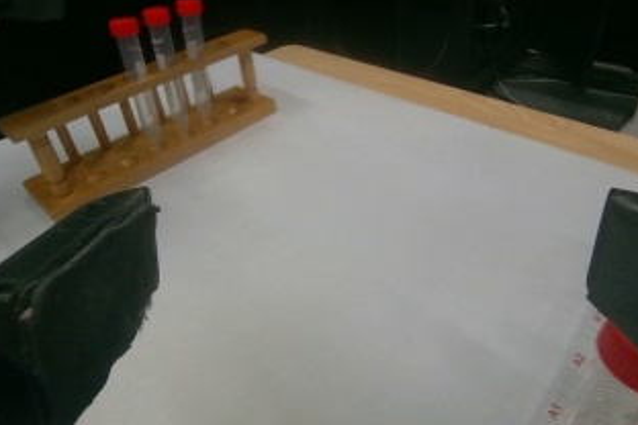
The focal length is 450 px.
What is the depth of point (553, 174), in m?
0.36
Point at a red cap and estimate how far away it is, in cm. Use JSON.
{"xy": [626, 362], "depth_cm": 15.3}
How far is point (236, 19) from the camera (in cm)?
143.5
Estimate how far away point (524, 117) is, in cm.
47.9
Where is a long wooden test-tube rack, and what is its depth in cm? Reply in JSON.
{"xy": [97, 172], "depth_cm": 38.6}
